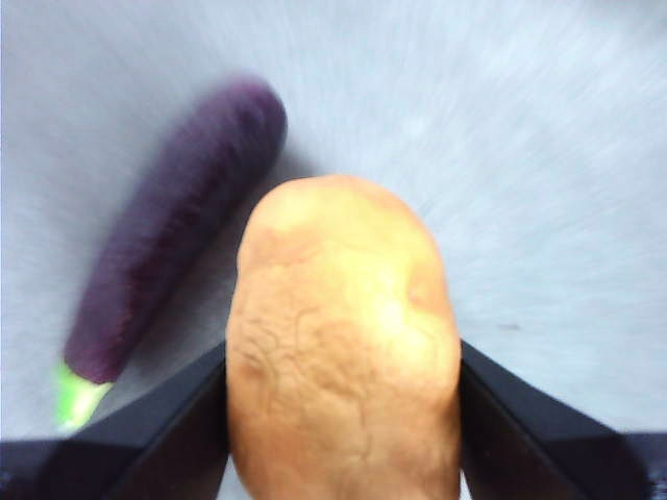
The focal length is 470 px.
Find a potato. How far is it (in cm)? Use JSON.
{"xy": [344, 345], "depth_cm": 8.5}
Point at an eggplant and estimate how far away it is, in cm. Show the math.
Pixel: (178, 240)
Edge pixels: (65, 360), (267, 86)
Apparent size = sqrt((267 - 65)**2 + (360 - 86)**2) = 340 px
True size ~ 14.7 cm
Distance = focal length * true size / apparent size = 470 * 14.7 / 340 = 20.3 cm
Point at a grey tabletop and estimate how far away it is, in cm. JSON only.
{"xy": [521, 156], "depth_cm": 23.0}
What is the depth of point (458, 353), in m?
0.099
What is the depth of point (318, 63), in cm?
24.7
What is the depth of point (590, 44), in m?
0.237
